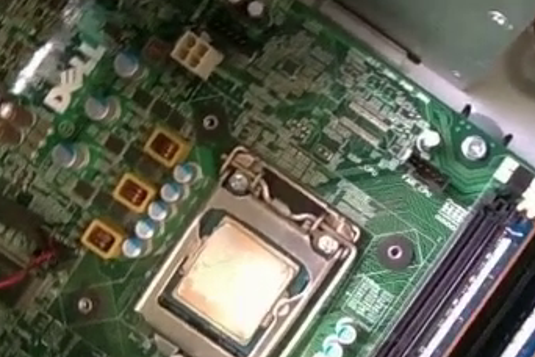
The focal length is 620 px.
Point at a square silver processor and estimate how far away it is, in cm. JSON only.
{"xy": [238, 292], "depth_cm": 20.3}
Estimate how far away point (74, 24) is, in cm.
20.5
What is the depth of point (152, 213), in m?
0.200
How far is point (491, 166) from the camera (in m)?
0.206
